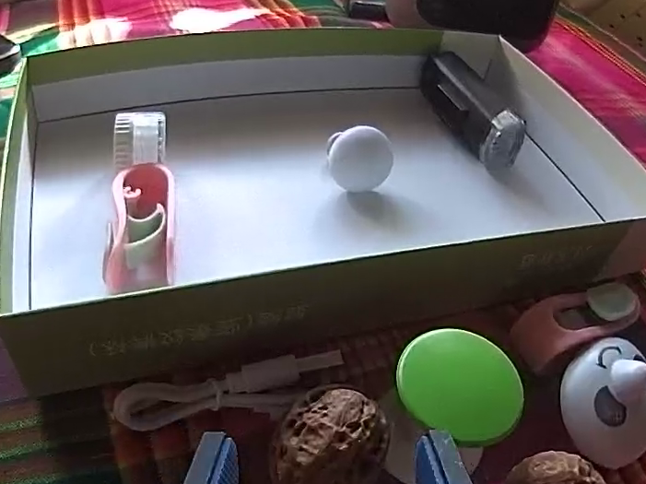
Prompt: To reach the pink case at (141, 230), which way would the walnut at (330, 446) need to slide across the image, right or left?
Response: left

Prompt: The white ball at (359, 158) is fixed. To meet it, should the walnut at (330, 446) go farther from the camera or closer to the camera? Reply with one of those two words.
Response: farther

Prompt: Which side of the image would the walnut at (330, 446) move toward on its way to the green-sided box at (233, 333), the left or the right?
Response: left

Prompt: Horizontally in the photo, is the path from the green-sided box at (233, 333) to the white ball at (359, 158) to the right or to the left?
Response: right

